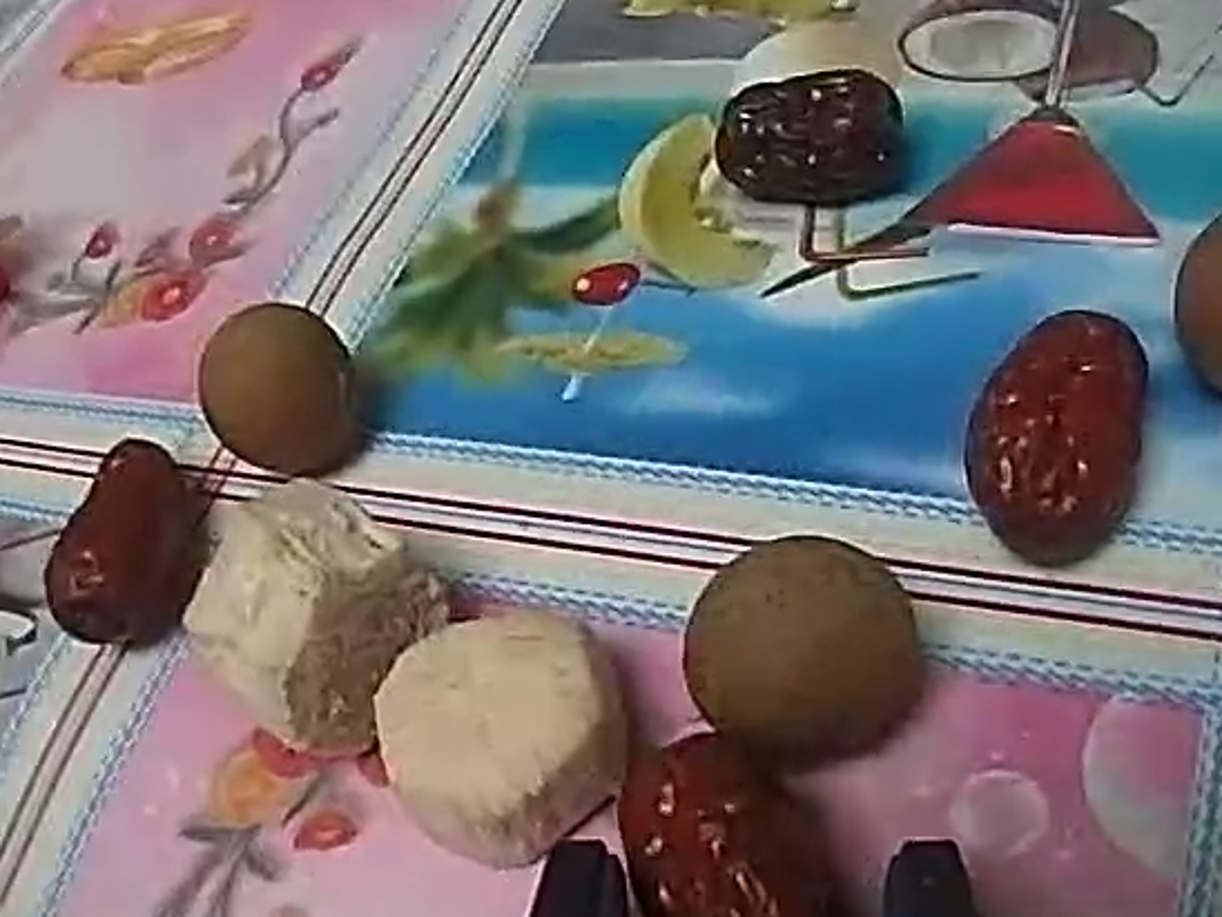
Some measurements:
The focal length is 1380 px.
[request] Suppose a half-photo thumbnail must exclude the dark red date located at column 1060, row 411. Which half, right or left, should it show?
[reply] left
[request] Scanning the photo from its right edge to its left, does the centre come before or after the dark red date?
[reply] after
